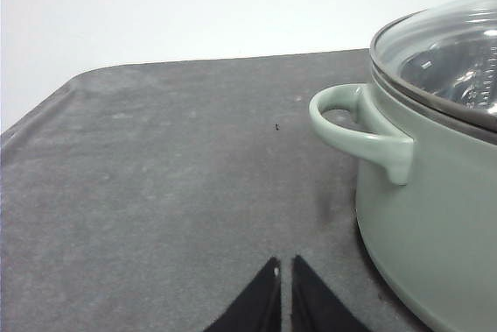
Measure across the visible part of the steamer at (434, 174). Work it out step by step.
Actual size ≈ 21.7 cm
Endpoints: (434, 9), (434, 331)
Apparent size = 331 − 9 = 322 px
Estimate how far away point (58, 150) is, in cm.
46.7
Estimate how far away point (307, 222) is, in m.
0.33
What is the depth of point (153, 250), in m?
0.31
